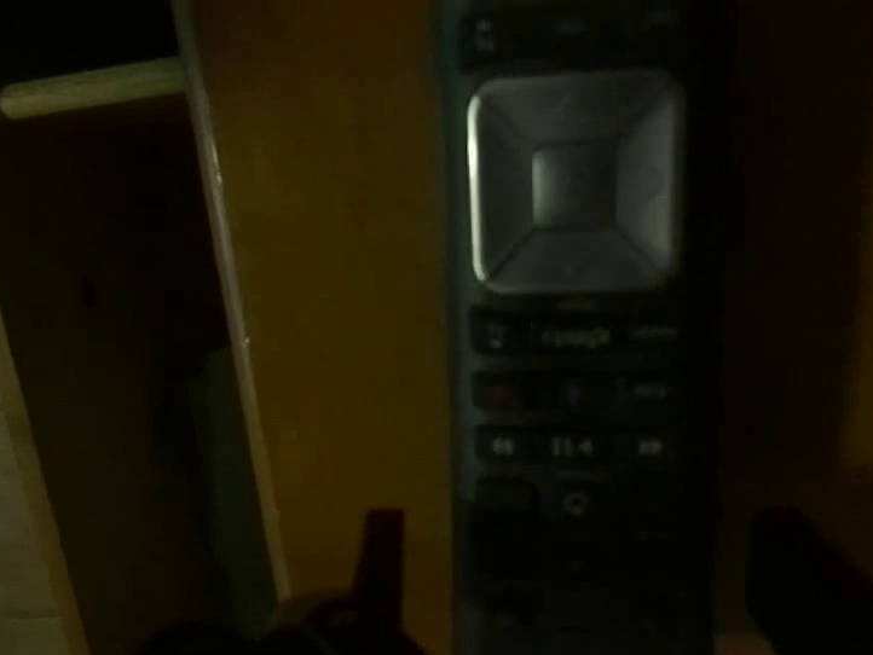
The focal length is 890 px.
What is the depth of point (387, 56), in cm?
16.8
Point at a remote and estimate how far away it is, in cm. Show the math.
Pixel: (584, 351)
Edge pixels: (451, 346), (703, 342)
Apparent size = sqrt((703 - 451)^2 + (346 - 342)^2) = 252 px
True size: about 3.8 cm
Distance = focal length * true size / apparent size = 890 * 3.8 / 252 = 13.4 cm
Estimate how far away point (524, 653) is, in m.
0.146
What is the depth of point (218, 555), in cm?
47.7
